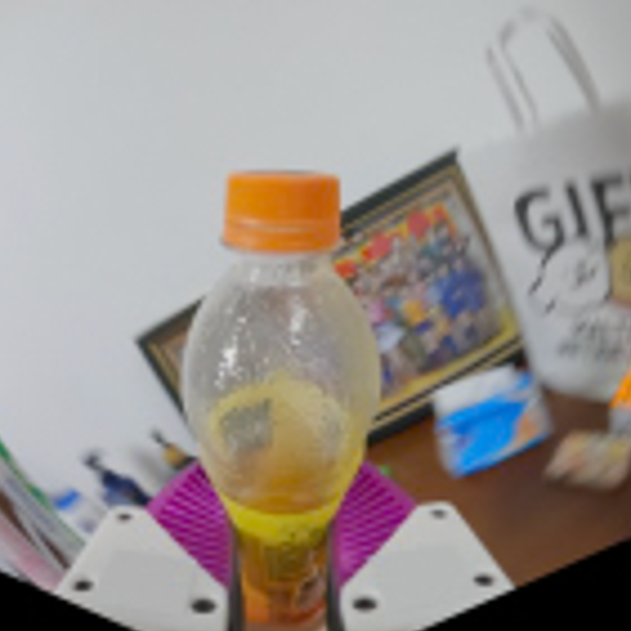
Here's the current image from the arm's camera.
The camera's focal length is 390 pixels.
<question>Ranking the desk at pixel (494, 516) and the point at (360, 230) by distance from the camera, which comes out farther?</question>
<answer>Of the two, the desk at pixel (494, 516) and the point at (360, 230), the farther is the point at (360, 230).</answer>
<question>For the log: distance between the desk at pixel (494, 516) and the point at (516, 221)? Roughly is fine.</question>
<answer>The vector from the desk at pixel (494, 516) to the point at (516, 221) has a length of 35 cm.</answer>
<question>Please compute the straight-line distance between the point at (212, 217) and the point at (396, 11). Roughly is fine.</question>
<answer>The distance of the point at (212, 217) from the point at (396, 11) is about 51 cm.</answer>
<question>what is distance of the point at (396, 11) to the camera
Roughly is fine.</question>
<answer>From the lens, the point at (396, 11) is about 53 cm away.</answer>
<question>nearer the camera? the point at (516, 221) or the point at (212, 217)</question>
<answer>Of the point at (212, 217) and the point at (516, 221), the one nearer the lens is the point at (516, 221).</answer>
